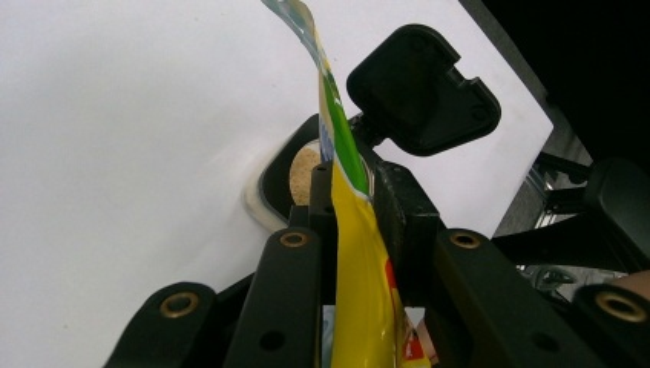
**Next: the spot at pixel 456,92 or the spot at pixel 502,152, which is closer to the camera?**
The spot at pixel 456,92 is in front.

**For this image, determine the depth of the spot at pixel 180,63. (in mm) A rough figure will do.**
Approximately 261 millimeters.

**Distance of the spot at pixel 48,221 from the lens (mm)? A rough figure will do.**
Roughly 217 millimeters from the viewpoint.

